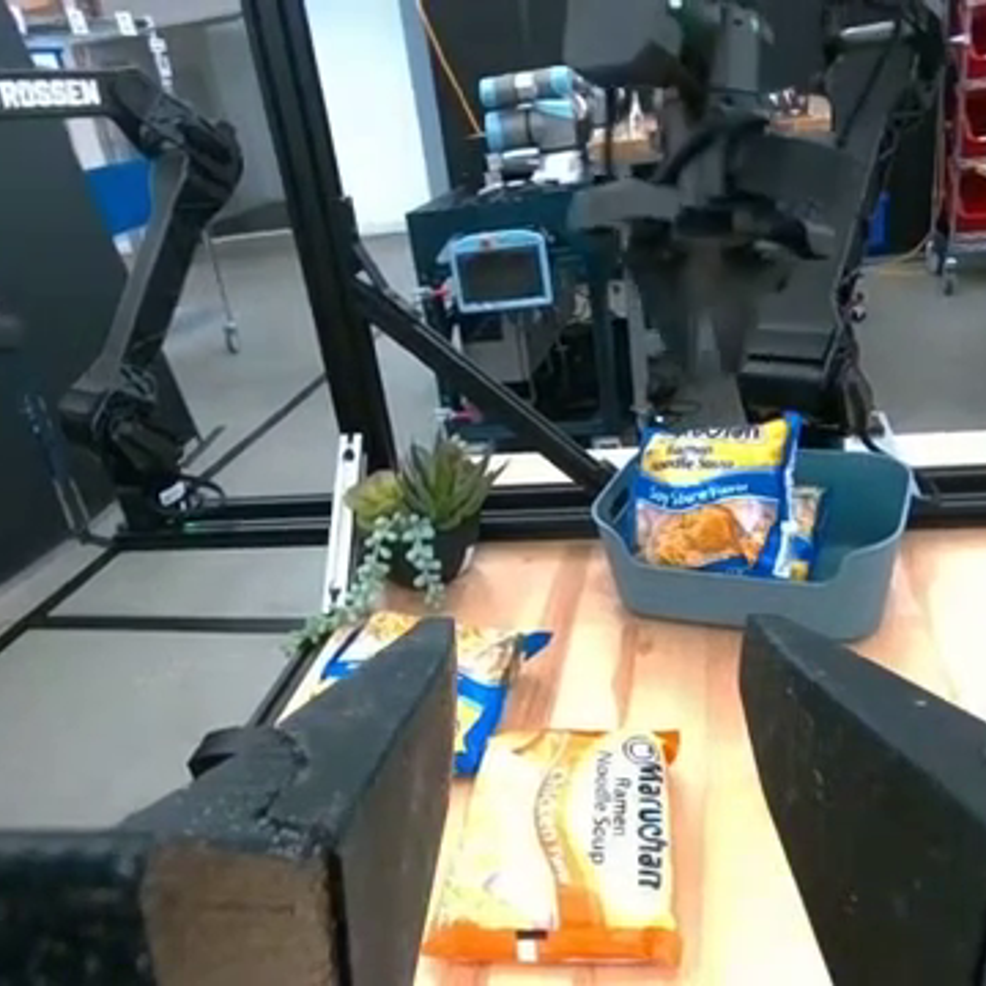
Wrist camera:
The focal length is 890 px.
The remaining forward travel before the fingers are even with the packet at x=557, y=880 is 8.5 inches.
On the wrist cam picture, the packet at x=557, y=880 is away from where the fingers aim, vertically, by 9.6 inches down.
